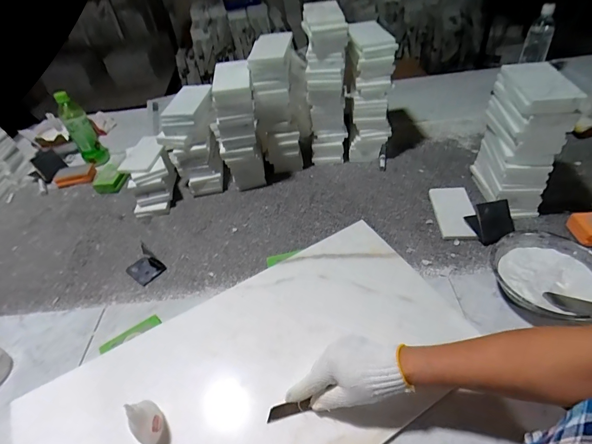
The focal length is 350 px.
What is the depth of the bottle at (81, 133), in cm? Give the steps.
Opposite edges: (58, 90), (101, 165)
Actual span ≈ 24.4 cm
Span in the image = √((101 - 58)² + (165 - 90)²) = 86 px
Distance = focal length × actual span / span in the image = 350 × 24.4 / 86 = 99.3 cm
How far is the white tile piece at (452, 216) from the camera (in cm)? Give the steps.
Opposite edges: (446, 187), (462, 238)
Actual span ≈ 11.2 cm
Span in the image = √((462 - 446)² + (238 - 187)²) = 53 px
Distance = focal length × actual span / span in the image = 350 × 11.2 / 53 = 74.0 cm
